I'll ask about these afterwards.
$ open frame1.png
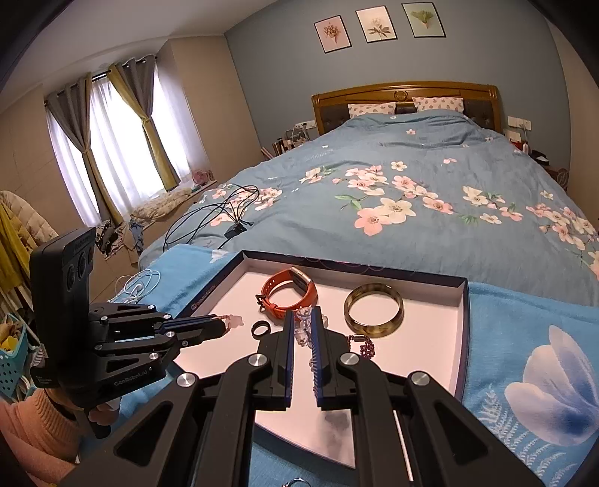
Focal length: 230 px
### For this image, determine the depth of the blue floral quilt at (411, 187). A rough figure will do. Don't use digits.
sixty-one centimetres

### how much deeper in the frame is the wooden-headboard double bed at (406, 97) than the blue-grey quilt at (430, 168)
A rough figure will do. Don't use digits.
seventy-four centimetres

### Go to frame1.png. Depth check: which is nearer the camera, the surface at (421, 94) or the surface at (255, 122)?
the surface at (421, 94)

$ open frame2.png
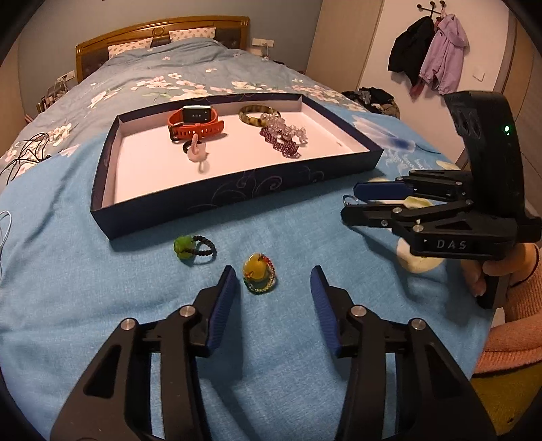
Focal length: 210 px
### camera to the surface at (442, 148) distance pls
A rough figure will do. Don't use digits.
one hundred ten centimetres

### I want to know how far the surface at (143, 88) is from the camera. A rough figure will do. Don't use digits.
forty-four centimetres

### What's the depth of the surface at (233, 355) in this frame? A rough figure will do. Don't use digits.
nine centimetres

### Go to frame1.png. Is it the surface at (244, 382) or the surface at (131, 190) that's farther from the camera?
the surface at (131, 190)

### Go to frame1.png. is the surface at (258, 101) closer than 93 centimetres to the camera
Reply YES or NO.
NO

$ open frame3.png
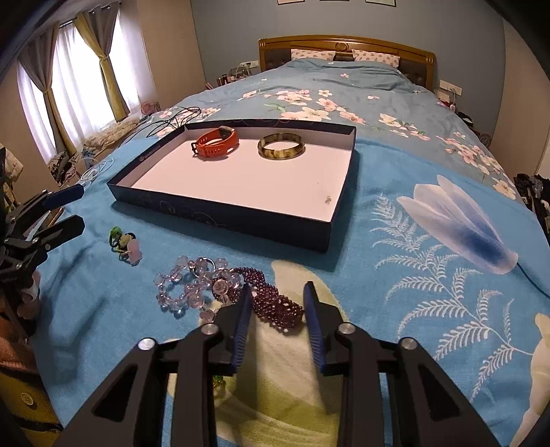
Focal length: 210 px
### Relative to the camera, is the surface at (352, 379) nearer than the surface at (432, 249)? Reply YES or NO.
YES

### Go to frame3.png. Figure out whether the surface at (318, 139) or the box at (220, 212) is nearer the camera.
the box at (220, 212)

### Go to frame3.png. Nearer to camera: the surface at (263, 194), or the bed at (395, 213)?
the bed at (395, 213)

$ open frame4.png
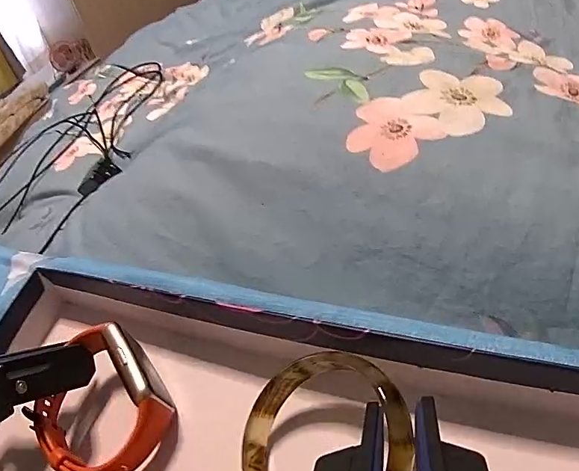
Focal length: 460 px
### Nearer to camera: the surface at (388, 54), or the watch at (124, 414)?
the watch at (124, 414)

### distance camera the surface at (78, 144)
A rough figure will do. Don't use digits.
seventy-four centimetres

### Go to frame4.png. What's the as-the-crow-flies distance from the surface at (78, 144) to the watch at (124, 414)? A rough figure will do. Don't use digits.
sixty-seven centimetres

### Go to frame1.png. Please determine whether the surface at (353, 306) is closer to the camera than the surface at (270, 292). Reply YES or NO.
YES

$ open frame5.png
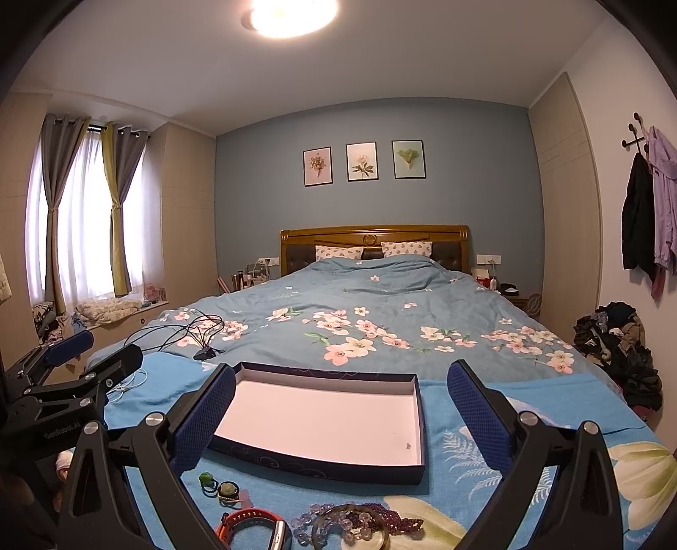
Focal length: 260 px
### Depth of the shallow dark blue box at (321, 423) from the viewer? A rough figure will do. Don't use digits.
thirty-one centimetres

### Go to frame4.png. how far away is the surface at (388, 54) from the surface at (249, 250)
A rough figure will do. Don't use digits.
twenty-four centimetres

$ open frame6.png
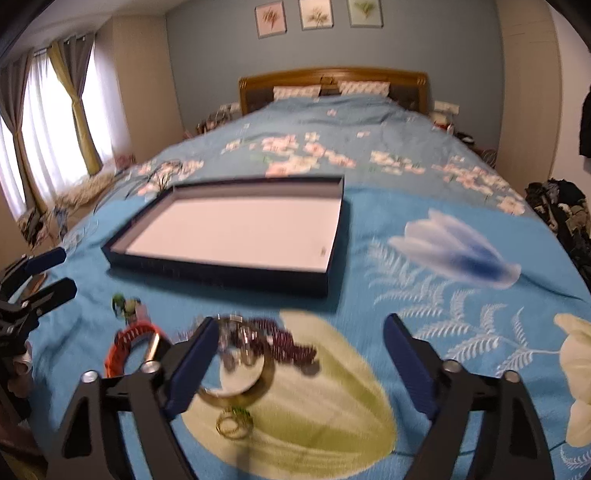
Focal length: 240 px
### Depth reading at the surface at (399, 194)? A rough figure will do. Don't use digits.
thirty-one centimetres

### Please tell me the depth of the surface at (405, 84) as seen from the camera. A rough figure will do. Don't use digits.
one hundred fifty-nine centimetres

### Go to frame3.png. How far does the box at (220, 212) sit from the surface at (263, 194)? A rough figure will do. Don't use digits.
six centimetres

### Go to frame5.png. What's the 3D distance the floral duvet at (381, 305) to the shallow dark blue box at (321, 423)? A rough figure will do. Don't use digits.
eighty-seven centimetres

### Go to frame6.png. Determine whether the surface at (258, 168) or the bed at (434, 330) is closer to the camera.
the bed at (434, 330)

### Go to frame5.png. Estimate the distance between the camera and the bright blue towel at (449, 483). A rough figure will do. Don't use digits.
nineteen centimetres

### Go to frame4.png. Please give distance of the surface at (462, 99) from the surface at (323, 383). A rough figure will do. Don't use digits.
thirty centimetres

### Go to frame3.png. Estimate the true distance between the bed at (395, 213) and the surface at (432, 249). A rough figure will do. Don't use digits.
five centimetres

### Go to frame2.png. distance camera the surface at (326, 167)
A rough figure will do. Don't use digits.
nineteen centimetres

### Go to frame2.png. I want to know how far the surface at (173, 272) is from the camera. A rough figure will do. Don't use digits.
twelve centimetres

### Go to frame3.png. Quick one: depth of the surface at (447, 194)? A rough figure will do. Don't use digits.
eighteen centimetres

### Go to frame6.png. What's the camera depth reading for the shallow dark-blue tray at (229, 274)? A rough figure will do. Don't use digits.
nineteen centimetres

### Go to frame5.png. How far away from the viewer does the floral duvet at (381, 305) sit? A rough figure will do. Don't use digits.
one hundred fourteen centimetres

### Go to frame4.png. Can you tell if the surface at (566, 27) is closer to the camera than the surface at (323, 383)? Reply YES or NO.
NO

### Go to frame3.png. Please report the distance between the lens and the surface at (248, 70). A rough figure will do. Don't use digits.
one hundred eighty-nine centimetres

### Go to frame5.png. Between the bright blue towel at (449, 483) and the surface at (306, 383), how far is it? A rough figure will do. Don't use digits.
twenty-seven centimetres

